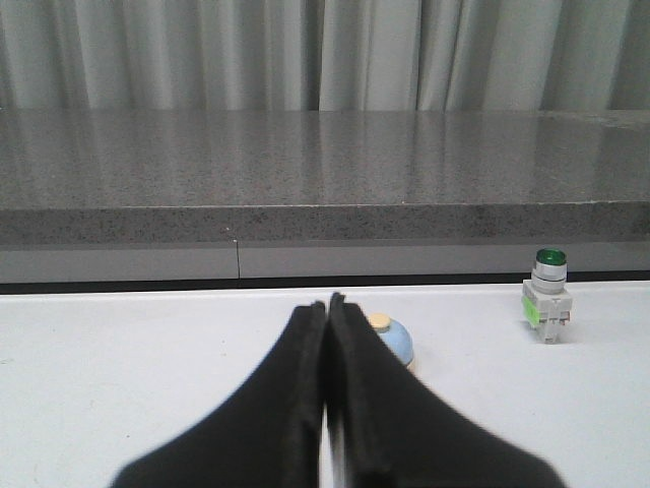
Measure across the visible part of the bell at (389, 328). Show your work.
True size ≈ 4.6 cm
Edges: (376, 313), (413, 357)
Apparent size = sqrt((413 - 376)^2 + (357 - 313)^2) = 57 px
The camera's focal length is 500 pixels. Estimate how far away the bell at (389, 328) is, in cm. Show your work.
Depth = focal length * true size / apparent size = 500 * 4.6 / 57 = 40.4 cm
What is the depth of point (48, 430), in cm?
35.5
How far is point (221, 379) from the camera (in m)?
0.404
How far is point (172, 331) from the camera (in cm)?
46.6
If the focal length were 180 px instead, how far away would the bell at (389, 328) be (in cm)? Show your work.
Depth = focal length * true size / apparent size = 180 * 4.6 / 57 = 14.5 cm
